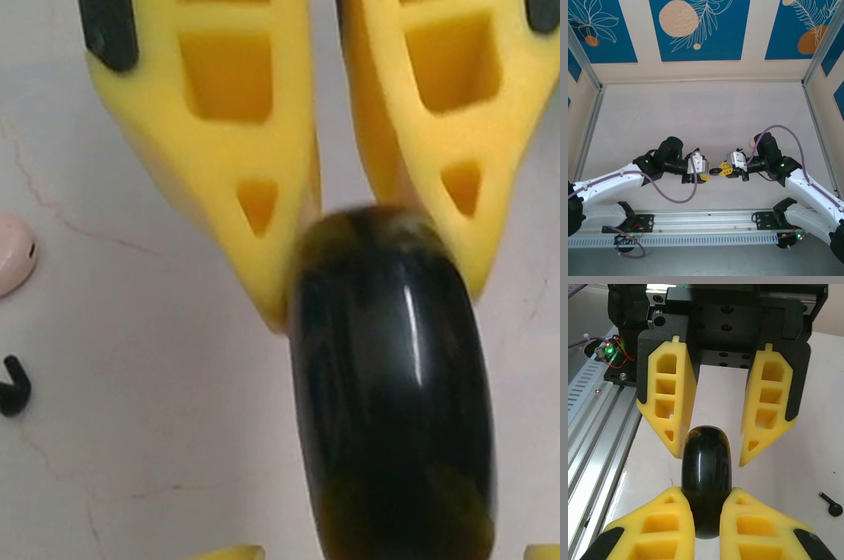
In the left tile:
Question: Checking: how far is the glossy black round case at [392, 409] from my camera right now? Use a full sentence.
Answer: The glossy black round case at [392, 409] is at a depth of 2.8 in.

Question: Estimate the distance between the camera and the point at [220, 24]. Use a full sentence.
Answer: The point at [220, 24] appears at a camera distance of 3.5 in.

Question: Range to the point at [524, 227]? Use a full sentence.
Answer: The point at [524, 227] has a depth from the camera of 12.5 in.

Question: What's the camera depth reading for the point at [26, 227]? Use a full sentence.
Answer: The distance between the lens and the point at [26, 227] is 14.8 in.

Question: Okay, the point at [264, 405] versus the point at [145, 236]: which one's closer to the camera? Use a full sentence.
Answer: Between the point at [264, 405] and the point at [145, 236], the one that comes first in depth is the point at [264, 405].

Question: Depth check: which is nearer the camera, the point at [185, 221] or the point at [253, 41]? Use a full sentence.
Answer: Checking the point at [185, 221] against the point at [253, 41], the one with less depth is the point at [253, 41].

